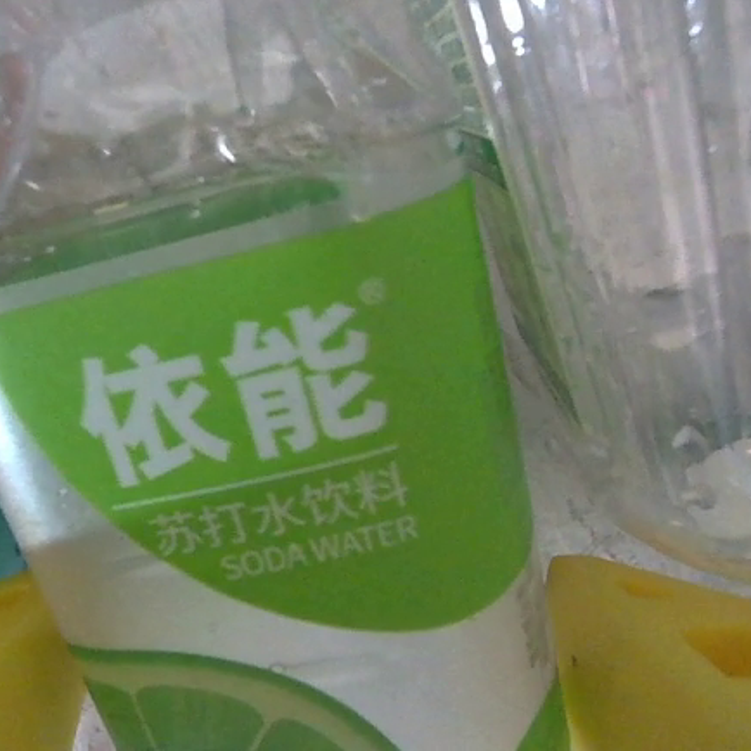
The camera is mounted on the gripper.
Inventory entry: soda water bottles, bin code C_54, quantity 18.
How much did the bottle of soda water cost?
Can't tell from the photo.
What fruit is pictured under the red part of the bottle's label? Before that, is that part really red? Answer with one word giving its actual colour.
Green.
For the green-labelled bottle at <277, 423>, give the up-or-down offset from the gripper's boresight in the wrist image. Use a full sentence.
From the hand camera's perspective, the green-labelled bottle at <277, 423> is offset from the gripper centerline by 0.041 m up.
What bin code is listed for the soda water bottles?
The bin code listed is C_54.
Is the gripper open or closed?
Open, around the bottle.
